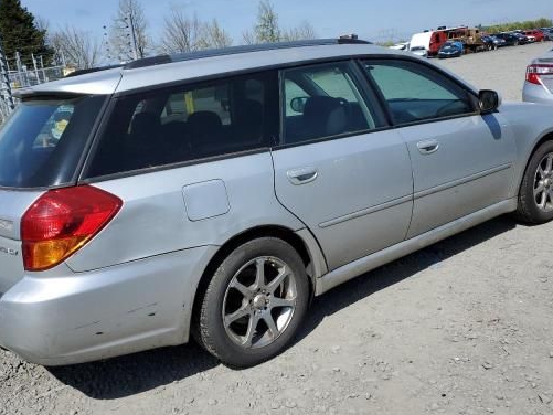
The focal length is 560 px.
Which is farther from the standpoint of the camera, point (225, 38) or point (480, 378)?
point (225, 38)

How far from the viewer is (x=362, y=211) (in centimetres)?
343

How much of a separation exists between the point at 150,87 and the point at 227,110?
1.46 feet

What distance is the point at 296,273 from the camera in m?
3.22

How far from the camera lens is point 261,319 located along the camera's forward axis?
315cm

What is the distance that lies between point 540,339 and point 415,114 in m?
1.65

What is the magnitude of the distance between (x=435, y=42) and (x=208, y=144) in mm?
49947

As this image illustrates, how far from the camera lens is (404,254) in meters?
3.83

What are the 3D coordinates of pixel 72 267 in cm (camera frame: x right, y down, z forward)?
(-91, 27, 250)

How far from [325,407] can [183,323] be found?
0.81 metres

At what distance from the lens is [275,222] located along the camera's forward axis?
9.93 ft

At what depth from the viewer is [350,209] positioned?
3366 millimetres

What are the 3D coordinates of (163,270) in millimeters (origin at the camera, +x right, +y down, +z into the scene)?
(-541, 304, 2693)

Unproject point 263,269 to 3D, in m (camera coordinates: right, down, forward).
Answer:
(-0.07, 0.34, 3.08)

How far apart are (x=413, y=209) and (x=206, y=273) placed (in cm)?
155

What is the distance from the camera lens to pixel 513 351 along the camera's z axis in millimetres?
3052

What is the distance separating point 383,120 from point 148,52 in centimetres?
2237

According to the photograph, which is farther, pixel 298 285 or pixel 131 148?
pixel 298 285

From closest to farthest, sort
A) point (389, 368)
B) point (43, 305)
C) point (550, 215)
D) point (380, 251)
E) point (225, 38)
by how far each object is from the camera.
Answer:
point (43, 305)
point (389, 368)
point (380, 251)
point (550, 215)
point (225, 38)

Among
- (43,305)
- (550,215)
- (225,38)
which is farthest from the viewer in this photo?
(225,38)

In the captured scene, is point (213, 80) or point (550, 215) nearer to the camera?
point (213, 80)

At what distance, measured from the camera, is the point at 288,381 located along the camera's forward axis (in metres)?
2.98

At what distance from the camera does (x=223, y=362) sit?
306 cm
